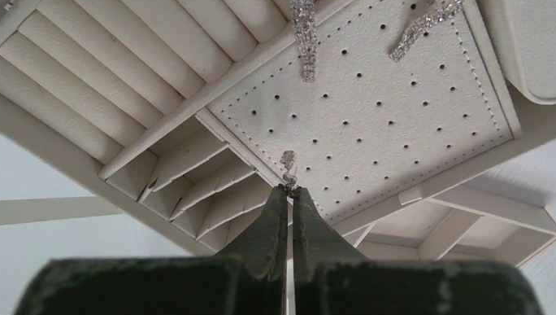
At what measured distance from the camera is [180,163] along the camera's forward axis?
0.175 meters

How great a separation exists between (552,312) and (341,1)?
53.1cm

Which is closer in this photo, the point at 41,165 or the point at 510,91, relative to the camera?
the point at 510,91

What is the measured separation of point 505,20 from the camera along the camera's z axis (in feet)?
0.373

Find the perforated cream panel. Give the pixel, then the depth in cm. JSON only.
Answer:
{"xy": [372, 111], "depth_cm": 14.9}

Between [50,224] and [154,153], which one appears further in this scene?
[50,224]

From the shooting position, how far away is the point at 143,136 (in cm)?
16.1

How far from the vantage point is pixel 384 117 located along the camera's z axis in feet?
0.494

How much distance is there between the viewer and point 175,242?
7.38 inches

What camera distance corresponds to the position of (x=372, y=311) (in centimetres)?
3.1

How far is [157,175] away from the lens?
18.3cm

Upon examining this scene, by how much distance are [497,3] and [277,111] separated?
0.290ft

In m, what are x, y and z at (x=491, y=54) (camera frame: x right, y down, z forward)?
(0.082, -0.039, 0.128)

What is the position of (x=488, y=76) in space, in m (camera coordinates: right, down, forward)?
(0.086, -0.033, 0.137)

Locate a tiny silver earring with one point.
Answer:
[288,162]

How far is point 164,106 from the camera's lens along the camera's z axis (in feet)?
0.505

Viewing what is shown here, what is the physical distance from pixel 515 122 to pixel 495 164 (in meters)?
0.021

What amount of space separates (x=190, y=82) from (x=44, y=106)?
0.063m

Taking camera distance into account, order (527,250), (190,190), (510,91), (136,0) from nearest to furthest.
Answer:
(136,0), (510,91), (190,190), (527,250)
